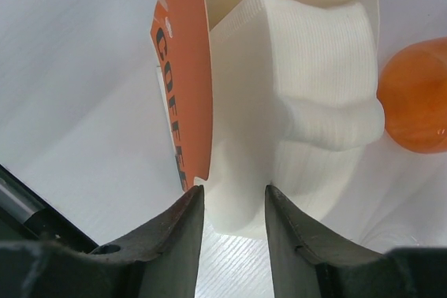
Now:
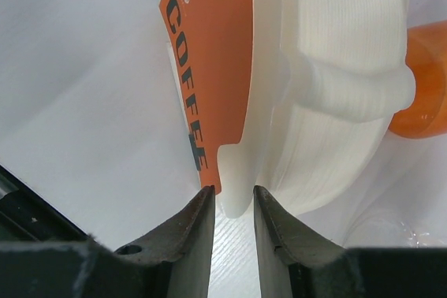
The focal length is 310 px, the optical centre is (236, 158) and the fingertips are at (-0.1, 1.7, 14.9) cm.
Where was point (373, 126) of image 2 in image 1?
[351, 154]
